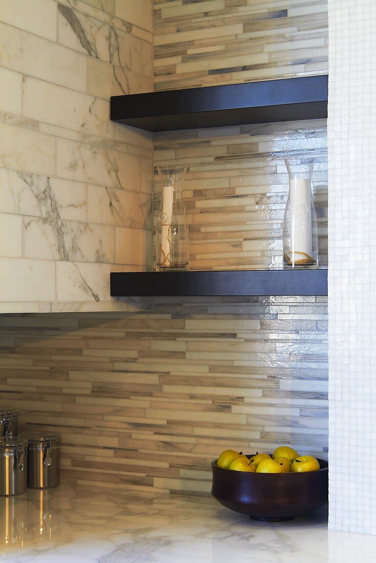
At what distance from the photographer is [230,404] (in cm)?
185

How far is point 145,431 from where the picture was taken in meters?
1.96

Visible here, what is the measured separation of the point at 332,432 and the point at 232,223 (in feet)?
2.18

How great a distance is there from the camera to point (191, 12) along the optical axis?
193cm

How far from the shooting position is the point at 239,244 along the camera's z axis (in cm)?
186

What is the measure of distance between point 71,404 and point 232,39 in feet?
3.79

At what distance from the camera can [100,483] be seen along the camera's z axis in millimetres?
2008

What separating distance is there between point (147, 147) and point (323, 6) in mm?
601

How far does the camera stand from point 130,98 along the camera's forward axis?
177 cm

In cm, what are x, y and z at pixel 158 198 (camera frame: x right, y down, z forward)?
(-9, -24, 199)

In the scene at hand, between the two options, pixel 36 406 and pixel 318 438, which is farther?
pixel 36 406

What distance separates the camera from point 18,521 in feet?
5.54

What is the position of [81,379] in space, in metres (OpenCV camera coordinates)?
(-0.32, 0.29, 2.05)

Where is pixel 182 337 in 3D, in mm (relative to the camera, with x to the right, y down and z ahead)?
(-15, 157, 1915)

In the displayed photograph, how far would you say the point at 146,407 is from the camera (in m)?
1.96

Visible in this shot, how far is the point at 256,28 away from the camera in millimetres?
1838

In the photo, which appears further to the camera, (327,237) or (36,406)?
(36,406)

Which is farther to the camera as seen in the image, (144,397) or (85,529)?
(144,397)

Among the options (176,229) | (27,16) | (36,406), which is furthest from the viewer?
(36,406)

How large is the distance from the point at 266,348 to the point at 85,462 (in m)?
0.67

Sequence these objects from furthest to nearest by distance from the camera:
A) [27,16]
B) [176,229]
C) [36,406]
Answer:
[36,406]
[176,229]
[27,16]

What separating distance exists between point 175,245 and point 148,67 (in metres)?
0.56

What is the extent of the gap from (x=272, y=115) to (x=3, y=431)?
3.86ft
